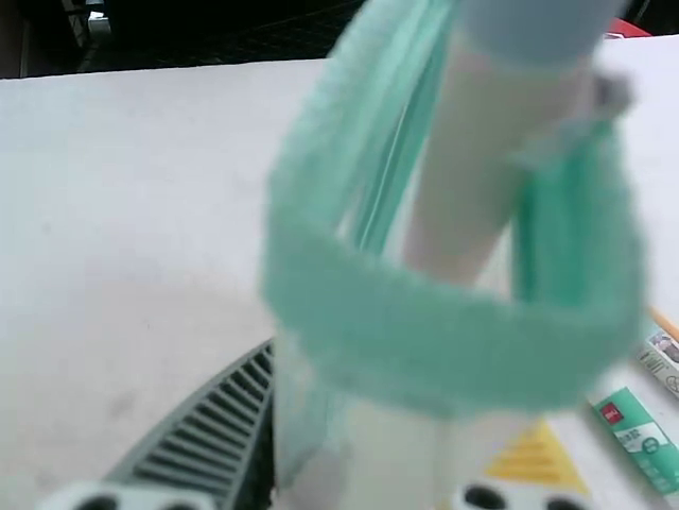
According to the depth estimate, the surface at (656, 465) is 8.8 inches from the camera.
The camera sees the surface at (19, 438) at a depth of 9.0 inches.
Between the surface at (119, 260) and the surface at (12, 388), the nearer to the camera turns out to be the surface at (12, 388).
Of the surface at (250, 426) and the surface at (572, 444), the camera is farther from the surface at (572, 444).
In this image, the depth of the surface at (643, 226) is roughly 12.9 inches.
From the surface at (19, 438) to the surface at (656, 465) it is 11.8 inches.
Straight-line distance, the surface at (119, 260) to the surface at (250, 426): 9.1 inches.
